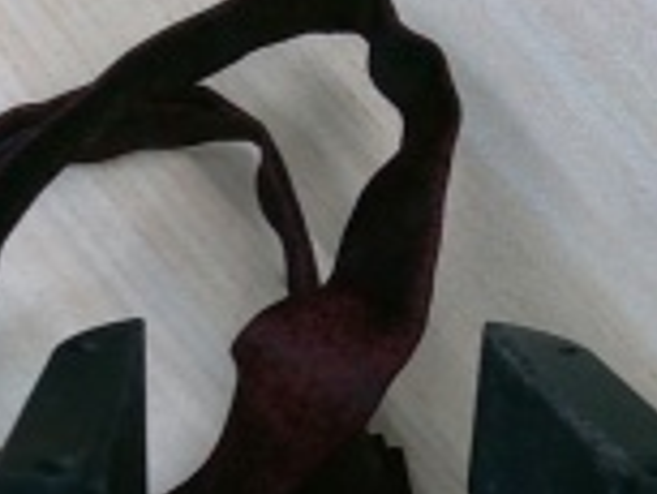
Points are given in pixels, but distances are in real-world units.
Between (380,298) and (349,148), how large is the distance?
2.9cm

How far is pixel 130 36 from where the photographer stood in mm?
143

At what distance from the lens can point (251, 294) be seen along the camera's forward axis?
0.14 meters

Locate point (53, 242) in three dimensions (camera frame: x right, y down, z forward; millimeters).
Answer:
(-42, -1, 141)

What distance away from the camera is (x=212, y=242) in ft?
0.46

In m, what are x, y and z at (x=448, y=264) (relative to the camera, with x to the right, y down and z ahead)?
(0.017, 0.003, 0.138)

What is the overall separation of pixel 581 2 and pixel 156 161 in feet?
0.21

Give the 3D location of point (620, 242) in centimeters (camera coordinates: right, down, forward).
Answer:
(4.1, 0.0, 13.8)

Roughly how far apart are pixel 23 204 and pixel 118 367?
0.06 meters

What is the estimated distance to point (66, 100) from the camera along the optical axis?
13.8cm

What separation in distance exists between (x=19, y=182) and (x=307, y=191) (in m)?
0.04

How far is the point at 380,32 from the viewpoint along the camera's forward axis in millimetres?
139

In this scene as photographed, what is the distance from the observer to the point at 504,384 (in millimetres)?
93

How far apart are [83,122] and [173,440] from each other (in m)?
0.05

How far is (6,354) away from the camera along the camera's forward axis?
14.0 cm

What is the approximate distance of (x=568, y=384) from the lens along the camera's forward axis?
8.5cm

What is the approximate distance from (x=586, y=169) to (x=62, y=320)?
0.08 metres

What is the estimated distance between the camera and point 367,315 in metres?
0.12
